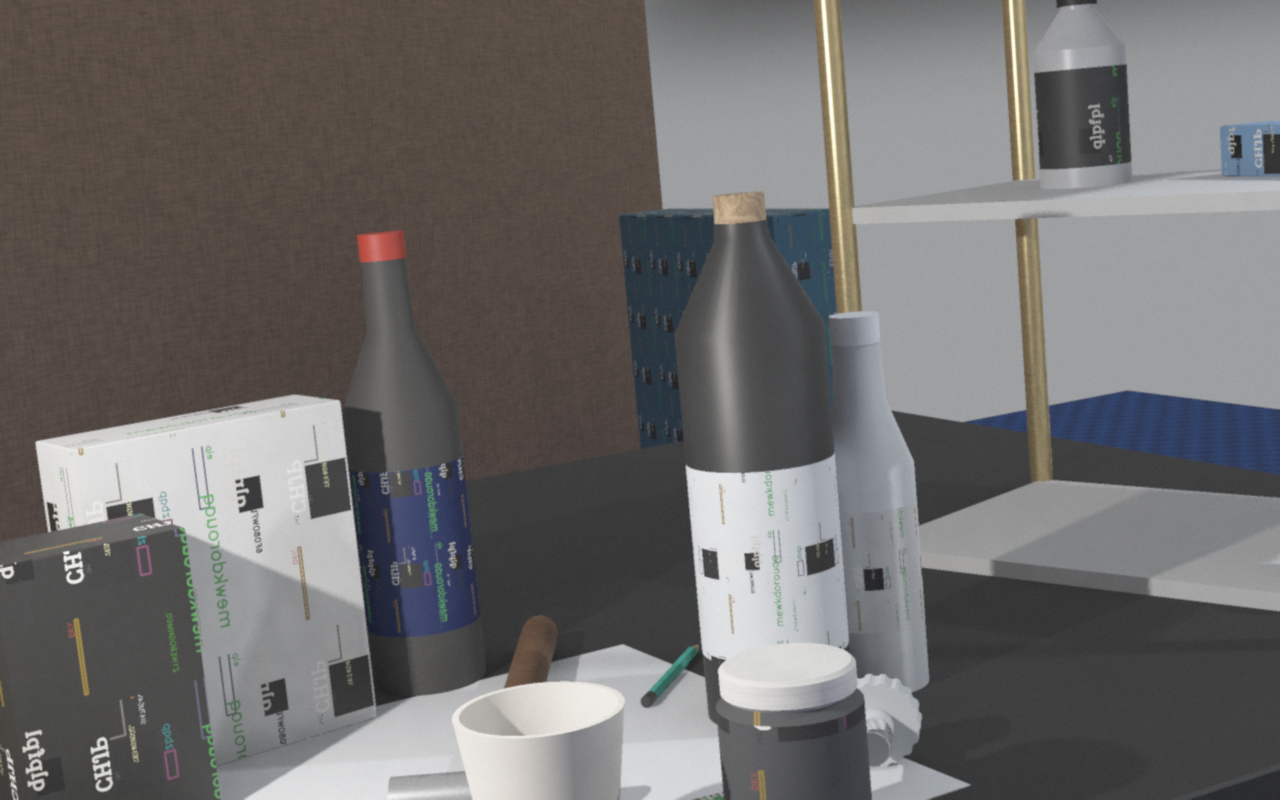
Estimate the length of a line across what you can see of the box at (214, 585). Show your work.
True size ≈ 21.0 cm
Edge pixels: (184, 415), (246, 757)
Apparent size = √((246 - 184)² + (757 - 415)²) = 348 px
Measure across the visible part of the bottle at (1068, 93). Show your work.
True size ≈ 6.8 cm
Edge pixels: (1035, 96), (1127, 90)
Apparent size = √((1127 - 1035)² + (96 - 90)²) = 92 px
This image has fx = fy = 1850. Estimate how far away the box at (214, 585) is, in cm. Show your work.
Depth = focal length × true size / apparent size = 1850 × 21.0 / 348 = 111.6 cm
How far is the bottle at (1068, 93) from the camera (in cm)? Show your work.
Depth = focal length × true size / apparent size = 1850 × 6.8 / 92 = 136.7 cm
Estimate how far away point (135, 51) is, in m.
4.271
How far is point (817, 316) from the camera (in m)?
1.069
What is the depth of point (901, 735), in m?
1.001
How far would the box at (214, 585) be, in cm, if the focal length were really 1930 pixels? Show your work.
Depth = focal length × true size / apparent size = 1930 × 21.0 / 348 = 116.5 cm
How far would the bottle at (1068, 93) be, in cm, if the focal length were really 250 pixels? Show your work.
Depth = focal length × true size / apparent size = 250 × 6.8 / 92 = 18.5 cm
